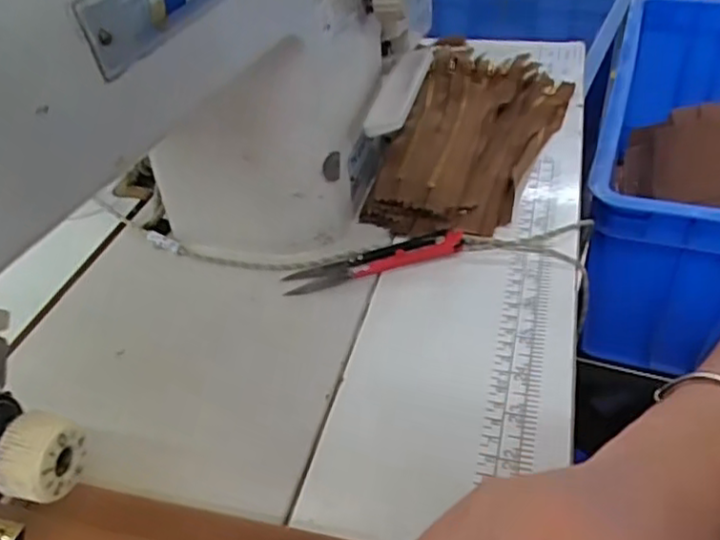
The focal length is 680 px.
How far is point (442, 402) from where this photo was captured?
32.0cm

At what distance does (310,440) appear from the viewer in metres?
0.315

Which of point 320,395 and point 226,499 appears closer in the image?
point 226,499

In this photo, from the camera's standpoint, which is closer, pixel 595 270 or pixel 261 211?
pixel 261 211

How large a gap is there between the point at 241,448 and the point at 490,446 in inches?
4.47

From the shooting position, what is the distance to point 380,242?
428 mm

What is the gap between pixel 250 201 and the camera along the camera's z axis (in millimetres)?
394

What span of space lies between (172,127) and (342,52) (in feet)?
0.369

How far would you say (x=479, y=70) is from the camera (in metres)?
0.550

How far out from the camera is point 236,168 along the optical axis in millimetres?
383

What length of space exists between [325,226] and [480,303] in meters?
0.105

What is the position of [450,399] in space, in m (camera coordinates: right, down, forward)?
(0.043, 0.061, 0.321)

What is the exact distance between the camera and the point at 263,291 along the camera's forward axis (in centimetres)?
39.2

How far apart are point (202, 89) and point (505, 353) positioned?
20.8 cm

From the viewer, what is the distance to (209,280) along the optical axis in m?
0.403

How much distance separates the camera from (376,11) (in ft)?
1.315

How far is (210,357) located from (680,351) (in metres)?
0.466

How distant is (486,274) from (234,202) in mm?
153

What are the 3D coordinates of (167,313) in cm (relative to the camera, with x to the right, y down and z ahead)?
(-10.9, 2.5, 38.6)

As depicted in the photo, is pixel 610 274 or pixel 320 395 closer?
pixel 320 395

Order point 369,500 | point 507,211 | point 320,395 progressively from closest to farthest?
point 369,500 → point 320,395 → point 507,211

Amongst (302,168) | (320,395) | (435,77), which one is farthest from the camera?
(435,77)

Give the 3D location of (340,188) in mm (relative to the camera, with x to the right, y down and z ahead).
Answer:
(-11, -49, 408)
